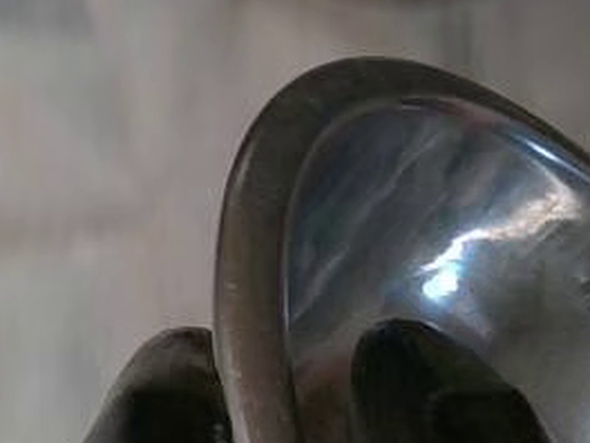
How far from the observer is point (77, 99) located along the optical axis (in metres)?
0.795

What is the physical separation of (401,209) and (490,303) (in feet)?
0.128

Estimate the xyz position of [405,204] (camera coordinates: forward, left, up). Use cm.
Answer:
(16.7, -2.0, 0.3)

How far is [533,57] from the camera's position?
92.9 centimetres

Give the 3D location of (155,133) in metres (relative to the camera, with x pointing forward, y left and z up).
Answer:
(0.804, 0.124, 0.077)

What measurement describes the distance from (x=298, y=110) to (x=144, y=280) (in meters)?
0.632

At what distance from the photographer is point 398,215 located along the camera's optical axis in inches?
6.57

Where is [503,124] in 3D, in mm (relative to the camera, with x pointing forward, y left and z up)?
(181, -40, 19)

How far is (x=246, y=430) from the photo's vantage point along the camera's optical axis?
82 mm

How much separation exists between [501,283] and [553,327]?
0.020 m

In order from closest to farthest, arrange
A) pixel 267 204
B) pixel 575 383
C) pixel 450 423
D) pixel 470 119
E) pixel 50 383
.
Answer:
pixel 450 423 < pixel 267 204 < pixel 470 119 < pixel 575 383 < pixel 50 383

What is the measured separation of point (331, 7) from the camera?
893 mm

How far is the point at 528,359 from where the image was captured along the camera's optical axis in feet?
0.663

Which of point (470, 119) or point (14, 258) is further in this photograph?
point (14, 258)

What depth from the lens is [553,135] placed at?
0.192 meters

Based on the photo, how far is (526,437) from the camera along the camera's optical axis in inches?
2.84

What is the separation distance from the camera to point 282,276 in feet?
0.330

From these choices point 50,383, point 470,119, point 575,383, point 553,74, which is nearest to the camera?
point 470,119

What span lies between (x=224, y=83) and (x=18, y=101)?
0.185m

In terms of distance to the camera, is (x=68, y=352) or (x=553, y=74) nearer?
(x=68, y=352)

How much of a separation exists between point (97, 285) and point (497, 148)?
0.589m

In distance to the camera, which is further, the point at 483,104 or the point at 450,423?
the point at 483,104

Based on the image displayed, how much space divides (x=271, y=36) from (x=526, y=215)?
27.51 inches
